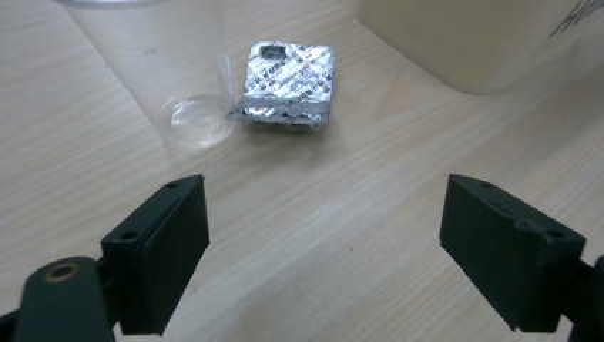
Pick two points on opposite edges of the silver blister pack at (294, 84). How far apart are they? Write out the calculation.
Physical span ≈ 5.6 cm
Edges: (247, 80), (331, 88)
Apparent span = √((331 − 247)² + (88 − 80)²) = 84 px
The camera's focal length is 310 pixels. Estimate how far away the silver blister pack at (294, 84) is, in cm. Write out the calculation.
Distance from the camera = focal length × physical span ÷ apparent span = 310 × 5.6 ÷ 84 = 20.7 cm
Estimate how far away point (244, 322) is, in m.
0.13
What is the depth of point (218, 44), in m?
0.14
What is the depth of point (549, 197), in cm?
16.9
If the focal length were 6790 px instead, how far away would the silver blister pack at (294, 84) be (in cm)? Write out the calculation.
Distance from the camera = focal length × physical span ÷ apparent span = 6790 × 5.6 ÷ 84 = 452.7 cm
